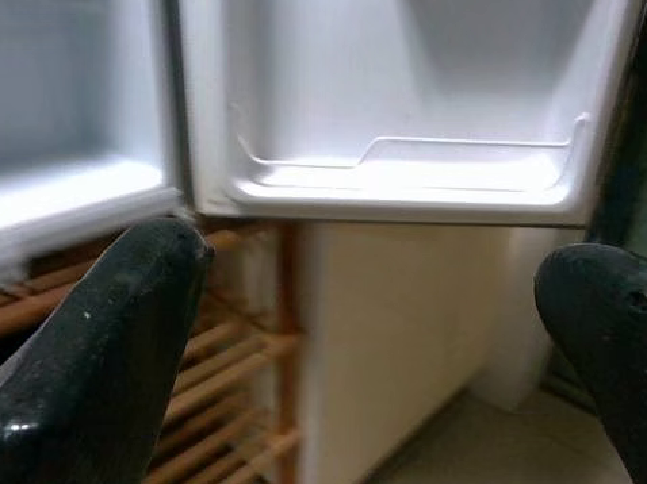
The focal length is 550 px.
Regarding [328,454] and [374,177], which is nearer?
[374,177]

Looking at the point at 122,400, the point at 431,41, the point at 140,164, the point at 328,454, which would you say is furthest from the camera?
the point at 328,454

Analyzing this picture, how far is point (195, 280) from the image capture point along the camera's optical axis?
94 mm

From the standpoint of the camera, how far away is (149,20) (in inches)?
21.18

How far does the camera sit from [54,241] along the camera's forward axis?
1.741 ft

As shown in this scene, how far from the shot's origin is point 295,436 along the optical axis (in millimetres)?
844

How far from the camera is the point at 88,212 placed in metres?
0.56

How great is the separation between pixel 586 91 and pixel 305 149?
9.92 inches

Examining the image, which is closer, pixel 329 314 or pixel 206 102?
pixel 206 102

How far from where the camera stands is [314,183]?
1.614 ft

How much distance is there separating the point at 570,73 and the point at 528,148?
0.07 meters

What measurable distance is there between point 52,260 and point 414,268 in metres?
0.48

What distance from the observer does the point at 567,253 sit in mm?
92

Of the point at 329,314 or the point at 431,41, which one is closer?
the point at 431,41

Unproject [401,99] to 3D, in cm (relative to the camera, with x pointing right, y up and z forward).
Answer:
(7.2, 13.0, 49.6)

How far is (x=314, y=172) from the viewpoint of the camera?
0.50m

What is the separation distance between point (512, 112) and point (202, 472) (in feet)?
2.14

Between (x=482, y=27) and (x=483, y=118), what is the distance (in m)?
0.08

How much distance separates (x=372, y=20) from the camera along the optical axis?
18.54 inches

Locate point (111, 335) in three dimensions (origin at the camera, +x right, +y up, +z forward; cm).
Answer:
(-2.5, -1.1, 6.5)

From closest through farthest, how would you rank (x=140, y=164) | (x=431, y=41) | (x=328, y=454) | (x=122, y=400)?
(x=122, y=400), (x=431, y=41), (x=140, y=164), (x=328, y=454)

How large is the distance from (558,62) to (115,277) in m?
0.48

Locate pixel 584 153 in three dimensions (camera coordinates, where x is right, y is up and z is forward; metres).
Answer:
(0.226, 0.077, 0.467)
